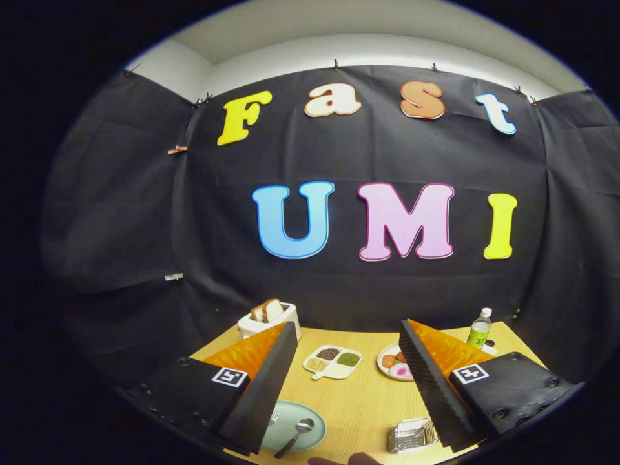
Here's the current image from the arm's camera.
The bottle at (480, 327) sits 0.372 m from the camera.
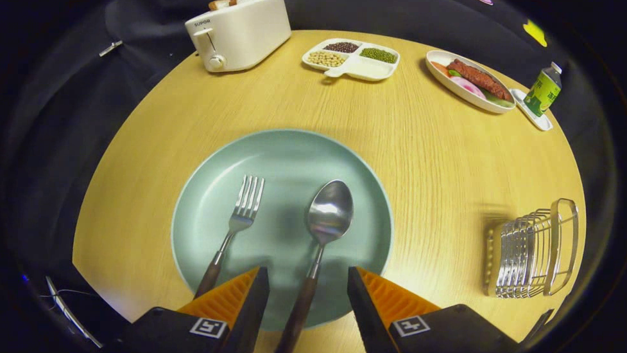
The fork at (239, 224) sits 0.184 m from the camera.
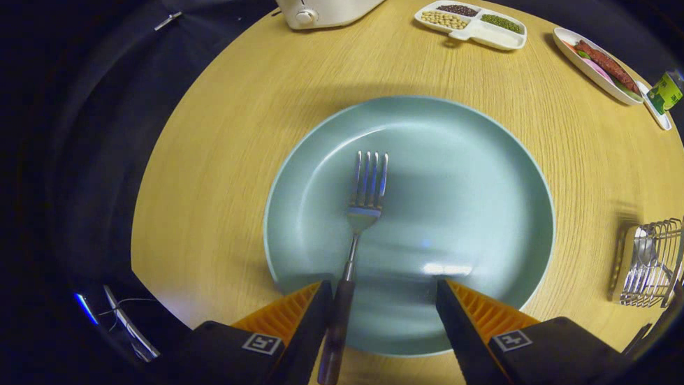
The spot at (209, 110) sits 0.271 m from the camera.
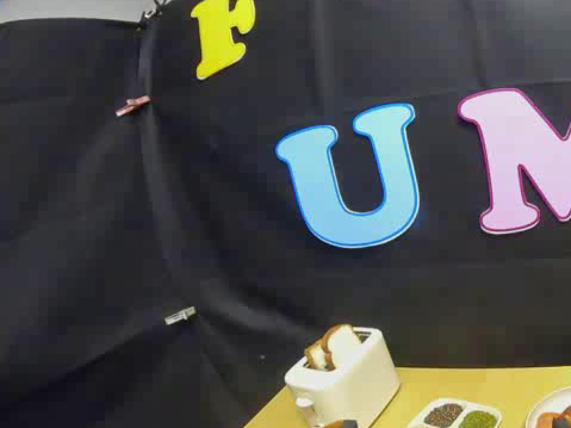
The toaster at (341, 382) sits 0.626 m from the camera.
